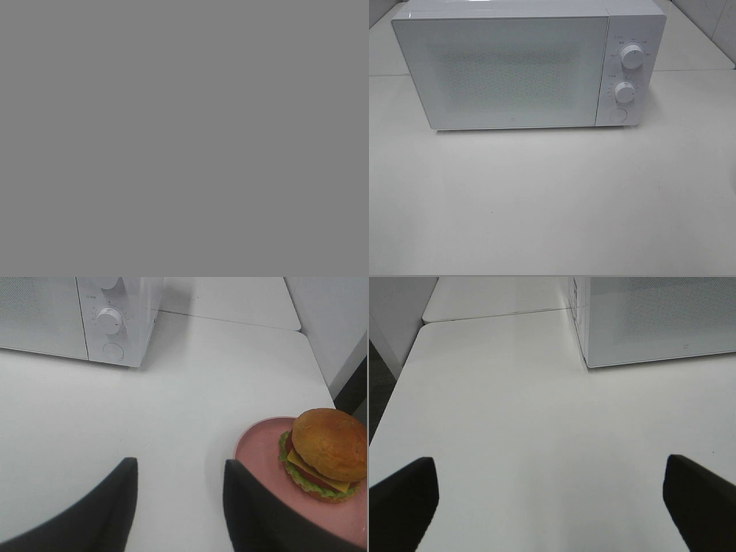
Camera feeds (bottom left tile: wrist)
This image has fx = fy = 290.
**Question:** What's the distance to the salmon-pink dish at [258, 448] from the camera position? Answer in cm. No need to be exact.
**Answer:** 41 cm

**Question:** how much do we shift the wrist sideways to center the fingers on the salmon-pink dish at [258, 448]
Answer in cm. No need to be exact.
**Answer:** Right 11 cm

**Question:** For this image, determine the depth of the burger at [330, 441]. Answer in cm. No need to be exact.
**Answer:** 33 cm

**Question:** In this wrist-cam shot, is the burger at [330, 441] on the left or the right side of the fingers?
**Answer:** Right

